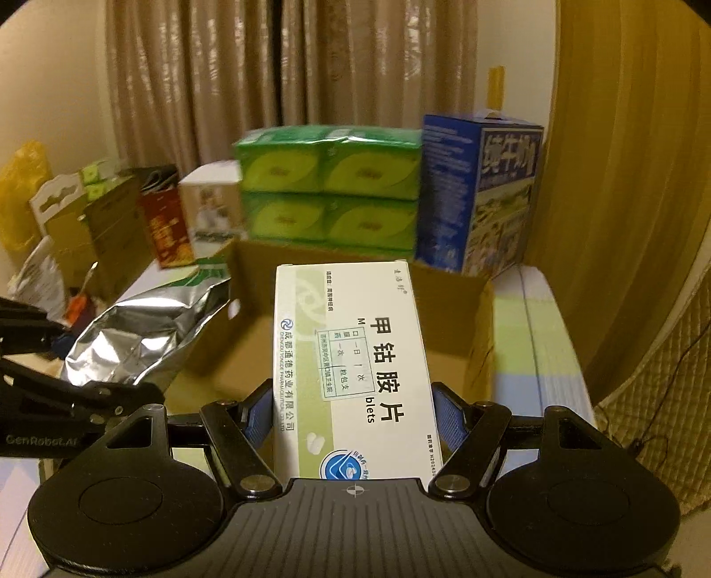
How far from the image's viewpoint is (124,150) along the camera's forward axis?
1409 millimetres

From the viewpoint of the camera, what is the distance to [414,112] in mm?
1143

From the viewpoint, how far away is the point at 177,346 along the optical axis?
0.172 metres

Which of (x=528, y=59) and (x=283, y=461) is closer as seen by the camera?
(x=283, y=461)

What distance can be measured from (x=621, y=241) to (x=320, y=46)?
1284 mm

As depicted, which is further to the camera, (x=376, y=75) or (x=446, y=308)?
(x=376, y=75)

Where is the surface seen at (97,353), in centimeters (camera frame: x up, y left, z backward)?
(-2.6, 15.0, -15.1)

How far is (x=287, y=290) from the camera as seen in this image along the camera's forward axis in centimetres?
15.3

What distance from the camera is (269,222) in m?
0.509

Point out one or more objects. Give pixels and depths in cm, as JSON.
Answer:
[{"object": "smooth medicine carton", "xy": [350, 355], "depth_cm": 13.8}, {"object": "plainer mustard drape", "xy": [622, 177], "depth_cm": 44.7}]

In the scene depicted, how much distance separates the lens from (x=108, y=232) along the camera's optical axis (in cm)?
97.7

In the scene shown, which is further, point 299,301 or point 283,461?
point 299,301

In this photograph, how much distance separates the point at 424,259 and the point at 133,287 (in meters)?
0.562

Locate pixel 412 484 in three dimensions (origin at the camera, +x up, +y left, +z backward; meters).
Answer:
(-0.035, -0.011, -0.059)

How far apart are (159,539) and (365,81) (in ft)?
4.767

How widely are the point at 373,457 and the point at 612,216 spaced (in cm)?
68.3

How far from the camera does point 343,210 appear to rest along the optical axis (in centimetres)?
47.0

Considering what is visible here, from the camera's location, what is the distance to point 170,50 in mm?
1031
